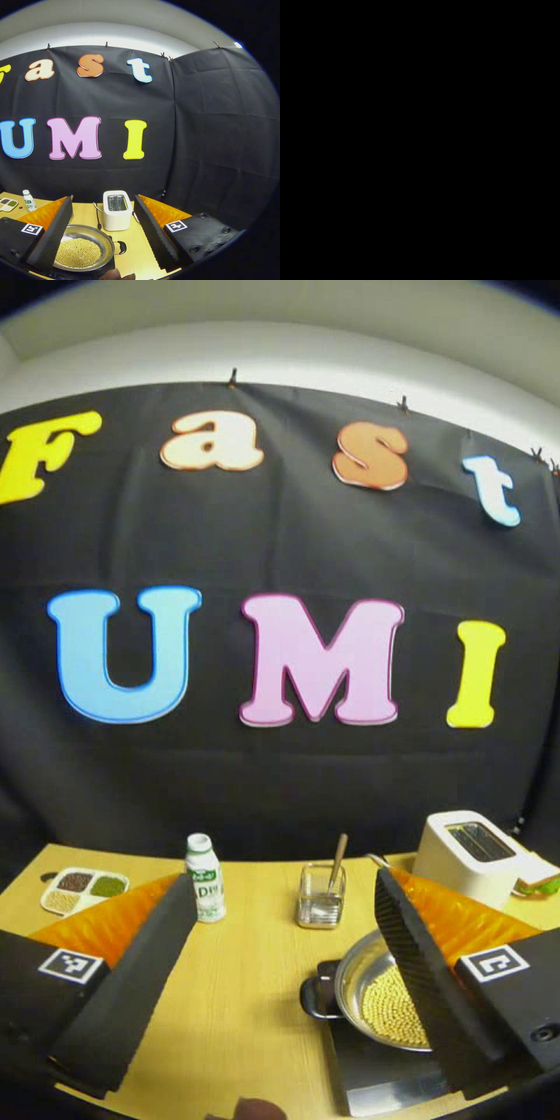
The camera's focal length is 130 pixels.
Input: Give me the range from the camera to the spot at (57,169).
1: 70.9 centimeters 2: 109.6 centimeters 3: 169.2 centimeters 4: 45.9 centimeters
Output: 1: 70.9 centimeters
Input: How much distance separates the camera from the spot at (31,189)?
1: 115.0 centimeters 2: 61.2 centimeters
Output: 2: 61.2 centimeters
Input: I'm trying to figure out if the spot at (115,59) or the spot at (31,168) is closer to the camera. Which?
1: the spot at (115,59) 2: the spot at (31,168)
Output: 2: the spot at (31,168)
Input: The spot at (57,169) from the spot at (31,168), distance?
1: 10.7 centimeters 2: 21.7 centimeters
Output: 2: 21.7 centimeters
Input: How do the spot at (120,233) and the spot at (197,201) compare, which is closer to the camera?
1: the spot at (120,233) 2: the spot at (197,201)
Output: 1: the spot at (120,233)
